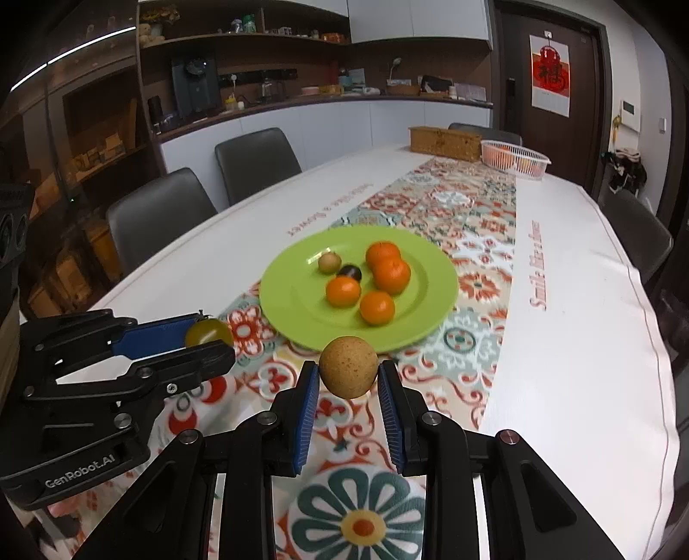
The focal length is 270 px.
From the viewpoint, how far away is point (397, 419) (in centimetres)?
8.1

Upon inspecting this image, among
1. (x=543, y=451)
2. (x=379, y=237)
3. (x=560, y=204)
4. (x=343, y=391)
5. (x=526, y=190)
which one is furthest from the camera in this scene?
(x=526, y=190)

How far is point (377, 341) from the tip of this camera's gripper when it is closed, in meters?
0.097

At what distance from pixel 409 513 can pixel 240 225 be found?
518 mm

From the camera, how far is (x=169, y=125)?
0.700m

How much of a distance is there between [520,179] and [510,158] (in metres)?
0.076

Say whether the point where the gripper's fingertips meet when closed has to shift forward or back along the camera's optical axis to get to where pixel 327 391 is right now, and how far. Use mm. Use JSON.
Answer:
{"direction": "forward", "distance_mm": 82}

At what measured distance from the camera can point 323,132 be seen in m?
1.364

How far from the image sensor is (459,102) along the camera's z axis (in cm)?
133.7

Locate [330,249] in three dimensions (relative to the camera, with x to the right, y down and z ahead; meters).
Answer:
(-0.024, -0.063, 0.353)

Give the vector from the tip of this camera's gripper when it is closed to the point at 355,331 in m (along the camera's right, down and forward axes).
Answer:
(0.005, -0.005, 0.112)

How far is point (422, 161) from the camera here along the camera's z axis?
761 millimetres

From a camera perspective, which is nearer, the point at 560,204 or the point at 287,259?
the point at 287,259

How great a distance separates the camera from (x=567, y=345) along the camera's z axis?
0.210 meters

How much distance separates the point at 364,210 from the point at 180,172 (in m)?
0.729

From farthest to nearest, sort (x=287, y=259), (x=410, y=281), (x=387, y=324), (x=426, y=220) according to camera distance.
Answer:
1. (x=426, y=220)
2. (x=287, y=259)
3. (x=410, y=281)
4. (x=387, y=324)

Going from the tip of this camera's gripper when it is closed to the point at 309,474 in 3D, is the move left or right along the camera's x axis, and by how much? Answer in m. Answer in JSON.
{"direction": "left", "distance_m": 0.029}

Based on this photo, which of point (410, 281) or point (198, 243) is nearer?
point (410, 281)

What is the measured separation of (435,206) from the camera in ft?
1.550

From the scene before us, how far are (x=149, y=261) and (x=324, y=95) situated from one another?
1804mm

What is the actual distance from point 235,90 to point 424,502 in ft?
6.121

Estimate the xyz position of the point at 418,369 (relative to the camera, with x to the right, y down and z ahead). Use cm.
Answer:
(6.1, 6.3, 21.9)

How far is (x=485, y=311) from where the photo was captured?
26.2 cm

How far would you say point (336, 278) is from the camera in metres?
0.270

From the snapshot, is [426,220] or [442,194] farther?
[442,194]

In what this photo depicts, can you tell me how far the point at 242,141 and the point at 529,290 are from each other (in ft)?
3.776

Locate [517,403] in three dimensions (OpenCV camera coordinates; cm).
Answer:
(14.3, 9.1, 18.0)
